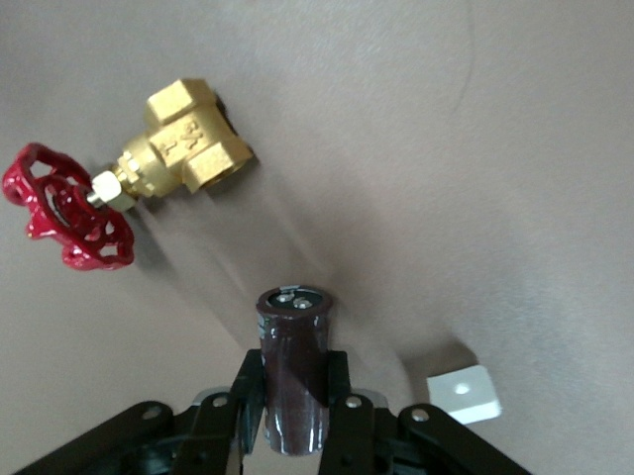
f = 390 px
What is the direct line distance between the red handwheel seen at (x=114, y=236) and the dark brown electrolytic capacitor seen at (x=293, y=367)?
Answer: 3.4 inches
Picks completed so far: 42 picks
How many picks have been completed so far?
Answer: So far, 42 picks have been completed.
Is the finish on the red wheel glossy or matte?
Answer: Glossy
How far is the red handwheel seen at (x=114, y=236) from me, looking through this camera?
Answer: 5.8 inches
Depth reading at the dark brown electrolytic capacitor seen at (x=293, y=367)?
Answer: 5.6 inches
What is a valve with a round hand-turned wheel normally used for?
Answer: It is used to open, close or control the flow of a fluid through a pipe.
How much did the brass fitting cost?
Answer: Can't tell from the photo.
